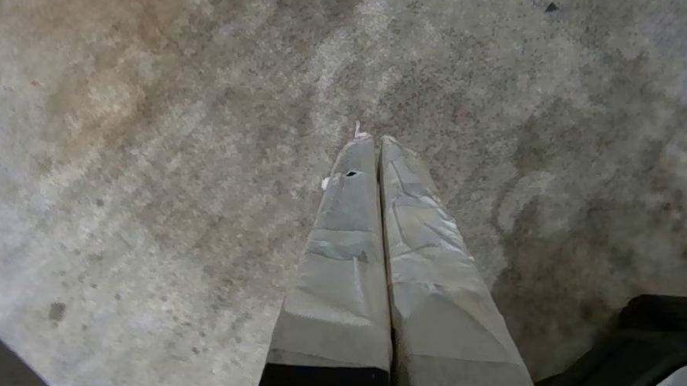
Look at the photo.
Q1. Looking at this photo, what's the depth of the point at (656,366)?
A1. approx. 13.5 inches

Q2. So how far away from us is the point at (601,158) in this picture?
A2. approx. 22.9 inches

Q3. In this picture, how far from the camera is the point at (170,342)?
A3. approx. 22.8 inches

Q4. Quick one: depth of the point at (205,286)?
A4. approx. 22.8 inches

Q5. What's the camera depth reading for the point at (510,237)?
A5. approx. 22.9 inches

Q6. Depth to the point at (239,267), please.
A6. approx. 22.8 inches

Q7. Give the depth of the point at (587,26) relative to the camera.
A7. approx. 22.9 inches

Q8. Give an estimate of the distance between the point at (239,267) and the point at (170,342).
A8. approx. 4.7 inches

